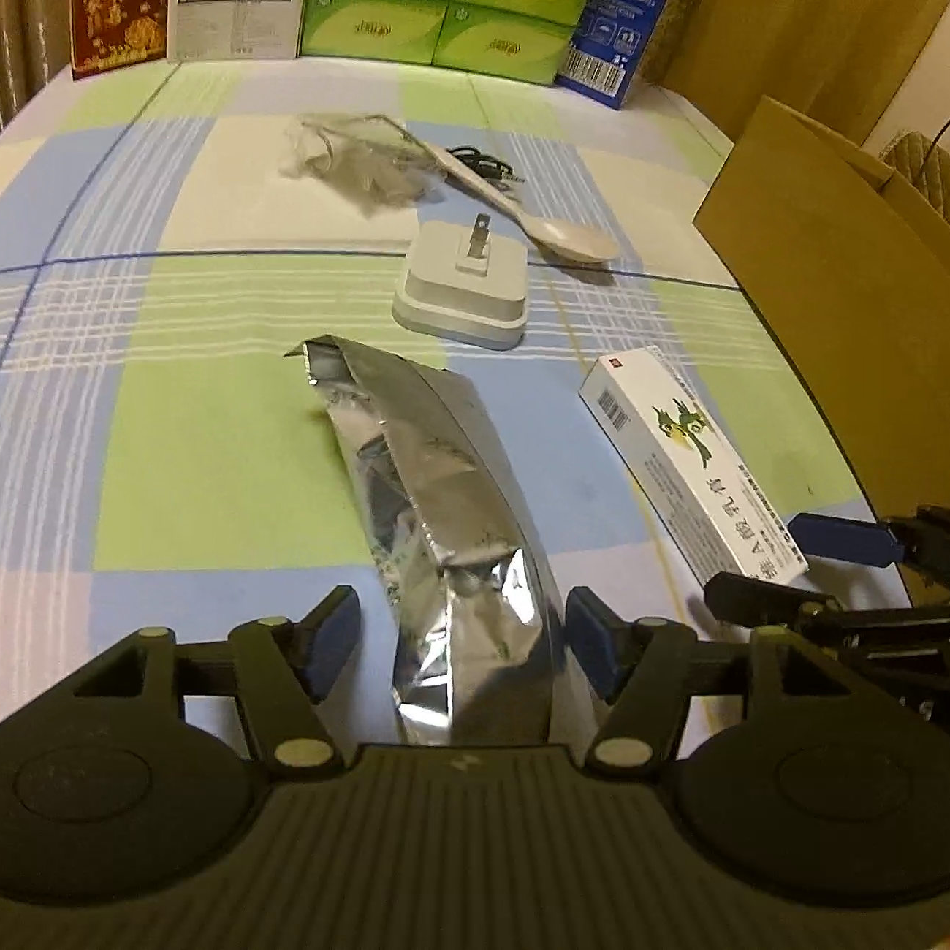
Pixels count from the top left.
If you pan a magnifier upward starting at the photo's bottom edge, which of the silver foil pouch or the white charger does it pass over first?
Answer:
the silver foil pouch
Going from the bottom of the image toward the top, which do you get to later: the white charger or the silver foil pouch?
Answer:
the white charger
